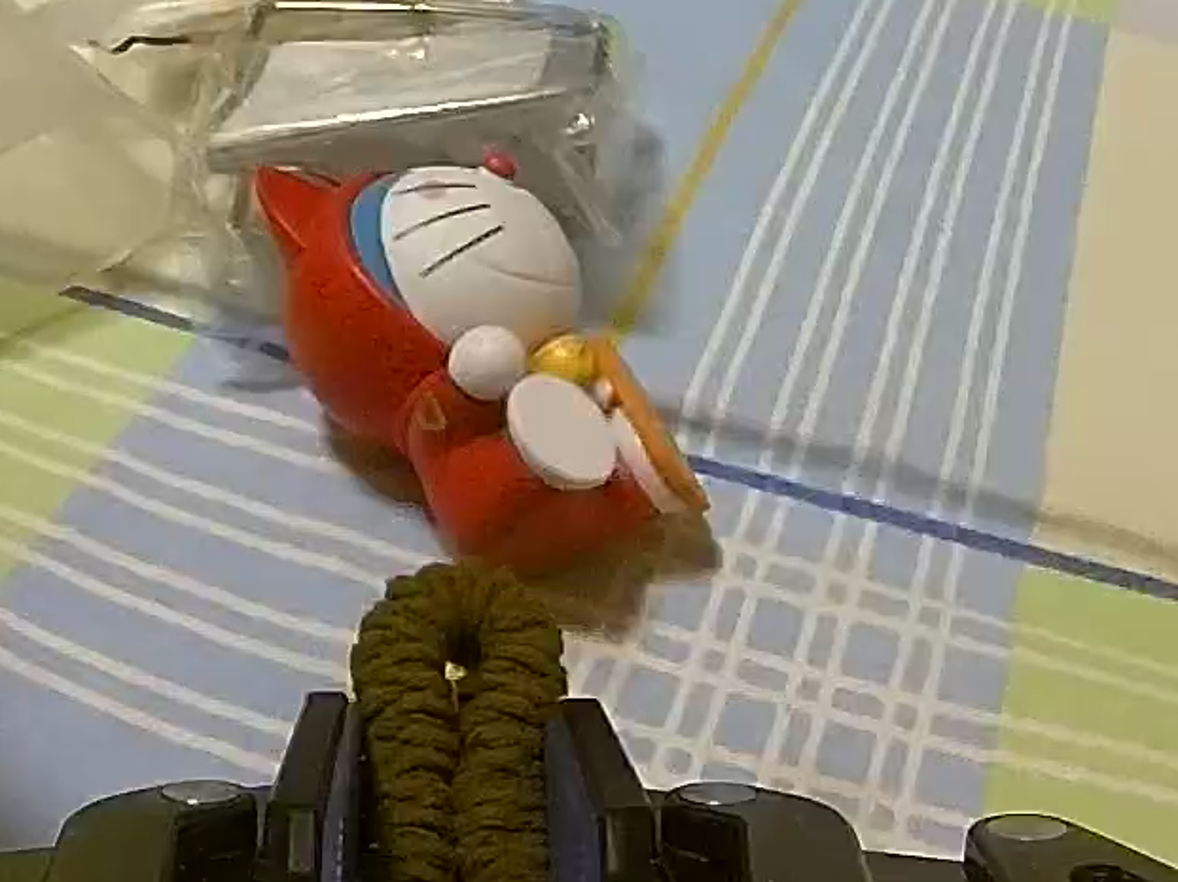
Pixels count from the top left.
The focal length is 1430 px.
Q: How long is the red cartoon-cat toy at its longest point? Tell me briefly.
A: Maybe 6.4 cm.
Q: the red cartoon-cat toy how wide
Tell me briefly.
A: Roughly 4.1 cm.
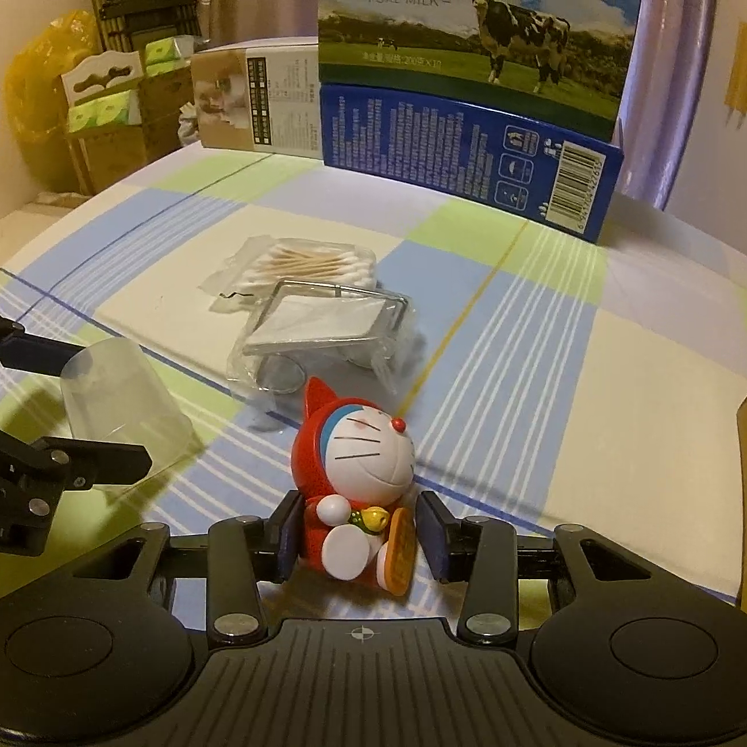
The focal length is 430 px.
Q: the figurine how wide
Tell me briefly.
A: Roughly 3.5 cm.
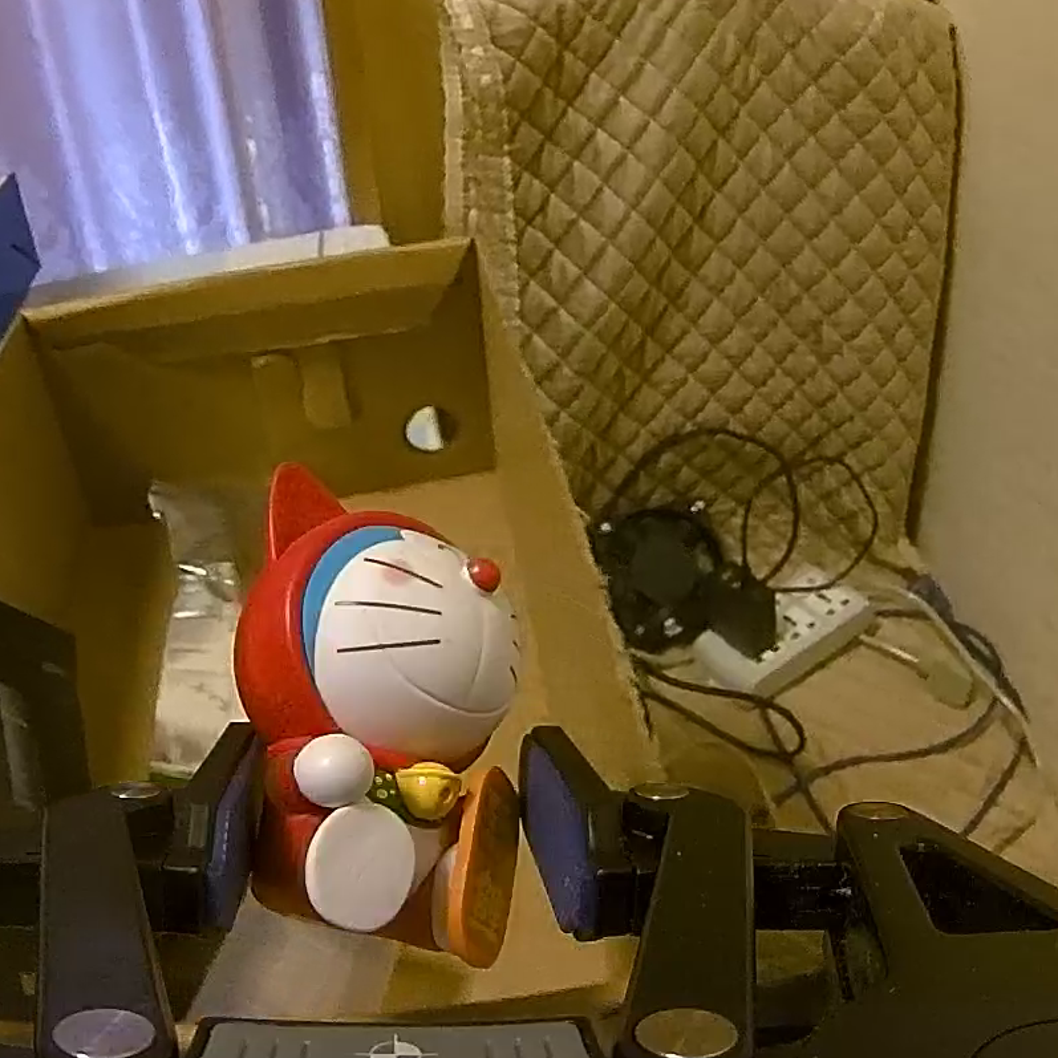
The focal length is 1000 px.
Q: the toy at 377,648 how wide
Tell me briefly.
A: Roughly 3.5 cm.
